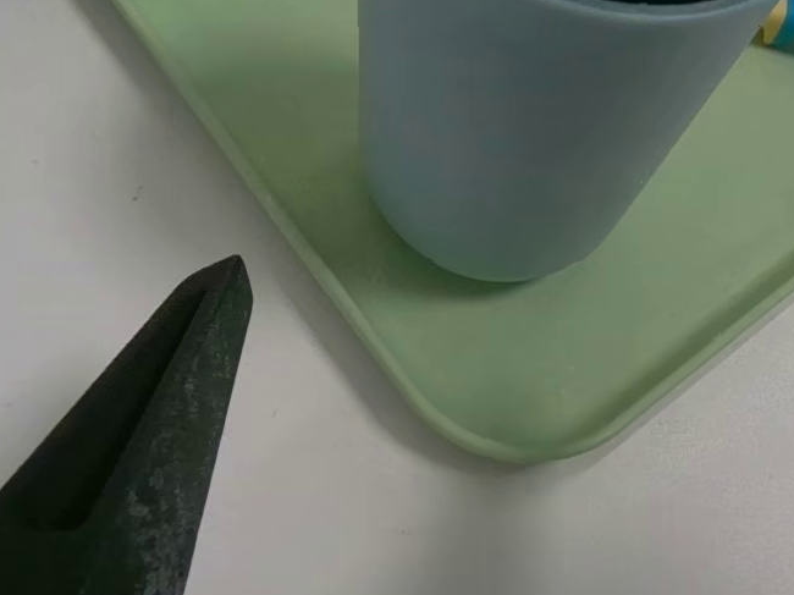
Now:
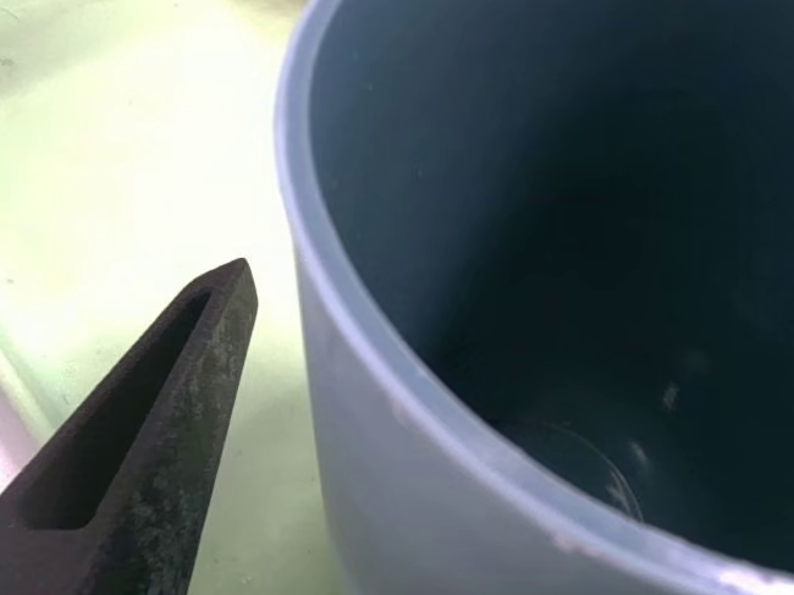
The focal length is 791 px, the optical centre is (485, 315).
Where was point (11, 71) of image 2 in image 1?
out of view
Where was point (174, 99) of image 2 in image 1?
out of view
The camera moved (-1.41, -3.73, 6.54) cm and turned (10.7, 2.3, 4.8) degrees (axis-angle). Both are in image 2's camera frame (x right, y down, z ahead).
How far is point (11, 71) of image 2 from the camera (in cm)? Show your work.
Match in image 1: out of view, so can't triangulate
Estimated depth ~ 19.1 cm
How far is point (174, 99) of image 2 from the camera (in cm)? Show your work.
Match in image 1: out of view, so can't triangulate
Estimated depth ~ 19.4 cm
